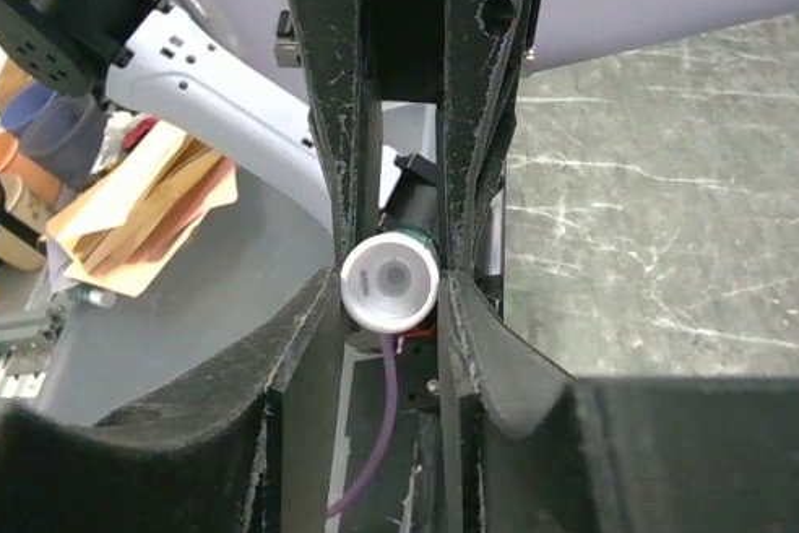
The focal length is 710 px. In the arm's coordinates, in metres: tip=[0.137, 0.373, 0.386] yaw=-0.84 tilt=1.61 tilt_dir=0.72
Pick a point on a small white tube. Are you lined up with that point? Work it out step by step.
Small white tube: pixel (392, 264)
Going straight down, the gripper lands at: (394, 285)
Error right in the image ≈ 0.003 m
Error up in the image ≈ -0.001 m
Image right, in the arm's axes = (cos(yaw), sin(yaw)) = (cos(-0.84), sin(-0.84)) = (0.667, -0.745)
Image up, in the arm's axes = (-sin(yaw), cos(yaw)) = (0.745, 0.667)
Move = error right * image right + error up * image up = 0.003 * (0.667, -0.745) + (-0.001) * (0.745, 0.667) = (0.001, -0.003) m
Target = tip + move = (0.137, 0.373) + (0.001, -0.003) = (0.138, 0.370) m
Length of the move = sqrt(0.001^2 + (-0.003)^2) = 0.003 m
Lined up (within 0.02 m)? 0.003 < 0.02, so yes
